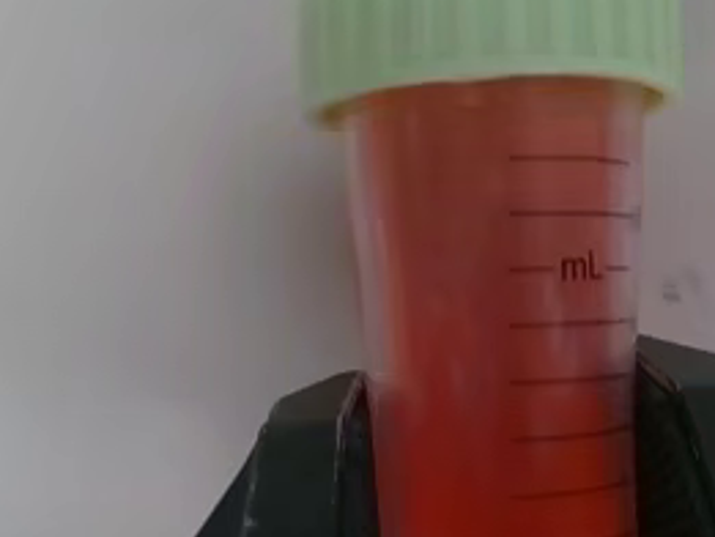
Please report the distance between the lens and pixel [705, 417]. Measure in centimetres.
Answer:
Pixel [705, 417] sits about 7.9 centimetres away.
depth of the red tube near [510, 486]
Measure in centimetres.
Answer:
Roughly 8.2 centimetres.
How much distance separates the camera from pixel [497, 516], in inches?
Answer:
3.2 inches from the camera.
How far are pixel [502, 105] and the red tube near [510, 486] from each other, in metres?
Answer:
Close to 0.029 metres.
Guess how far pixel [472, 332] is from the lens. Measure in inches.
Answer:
Approximately 3.2 inches.
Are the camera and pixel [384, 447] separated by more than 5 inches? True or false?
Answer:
False.
